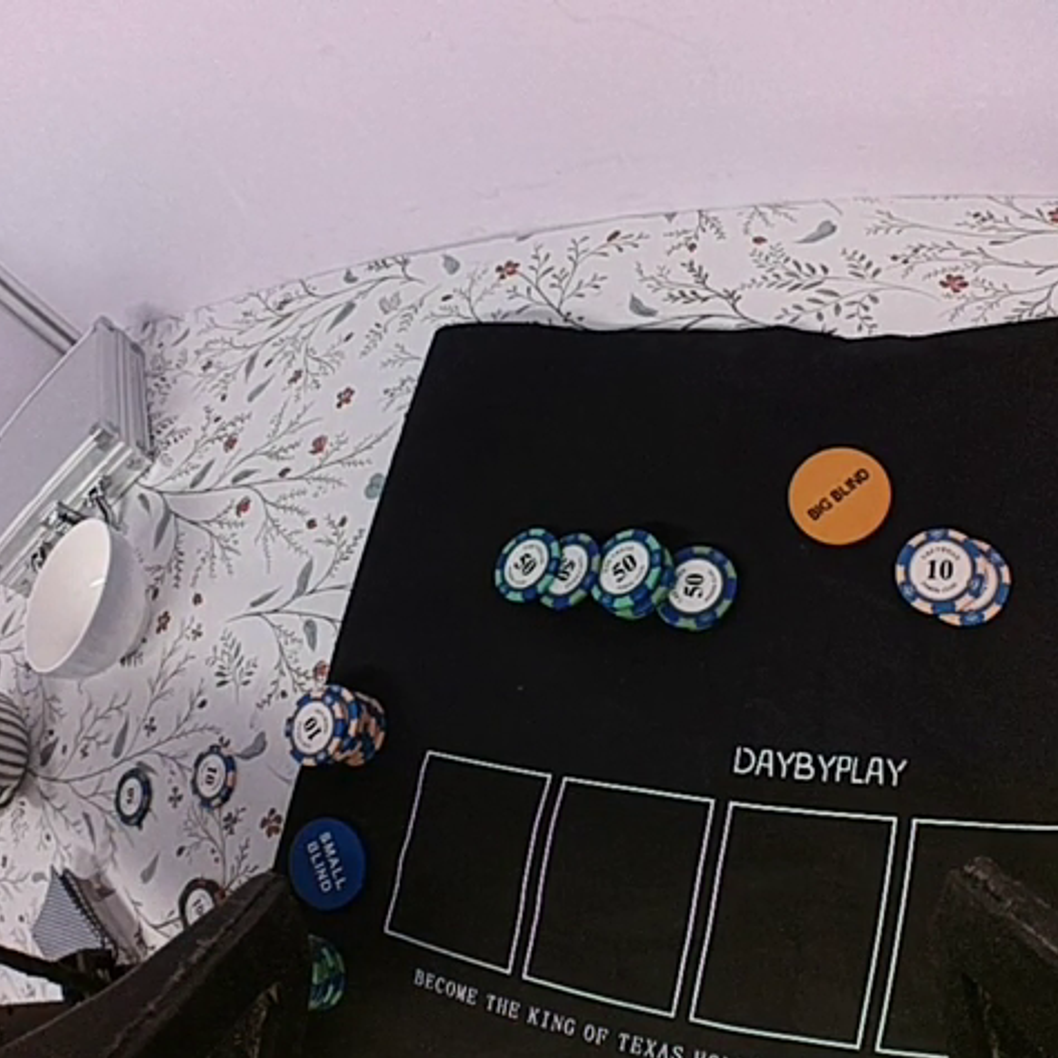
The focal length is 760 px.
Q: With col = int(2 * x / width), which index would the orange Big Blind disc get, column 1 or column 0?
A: column 1
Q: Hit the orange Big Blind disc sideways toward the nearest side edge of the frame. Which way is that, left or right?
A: right
